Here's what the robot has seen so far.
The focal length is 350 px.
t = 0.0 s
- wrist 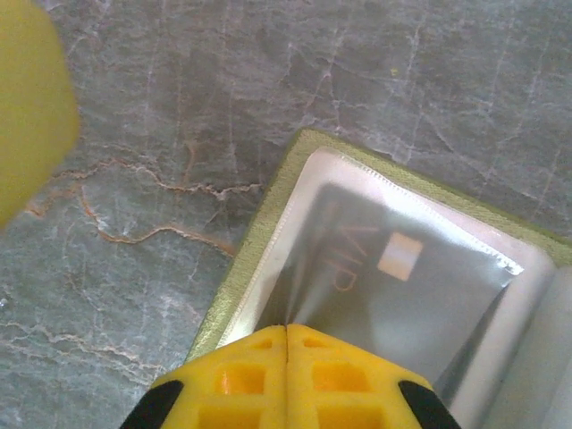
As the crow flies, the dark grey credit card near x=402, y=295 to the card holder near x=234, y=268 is 47mm.
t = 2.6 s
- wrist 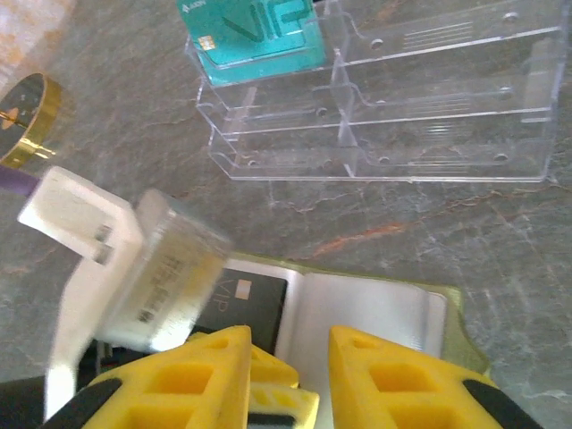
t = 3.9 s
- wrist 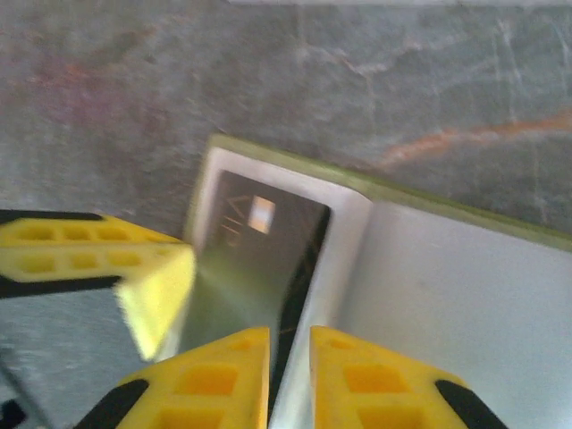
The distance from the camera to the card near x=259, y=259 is 123mm.
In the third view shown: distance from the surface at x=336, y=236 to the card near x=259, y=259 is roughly 31mm
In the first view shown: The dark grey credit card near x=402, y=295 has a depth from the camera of 94mm.
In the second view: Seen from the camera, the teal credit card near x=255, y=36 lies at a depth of 205mm.
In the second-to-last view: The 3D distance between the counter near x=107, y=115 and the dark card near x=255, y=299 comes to 313mm.
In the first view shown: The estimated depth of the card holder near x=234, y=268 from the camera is 102mm.
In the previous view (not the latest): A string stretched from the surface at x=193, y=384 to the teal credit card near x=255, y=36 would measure 192mm.
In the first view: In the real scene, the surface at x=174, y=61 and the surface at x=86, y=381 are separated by 103mm, point to point.
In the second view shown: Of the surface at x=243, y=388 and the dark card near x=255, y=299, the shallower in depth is the surface at x=243, y=388.
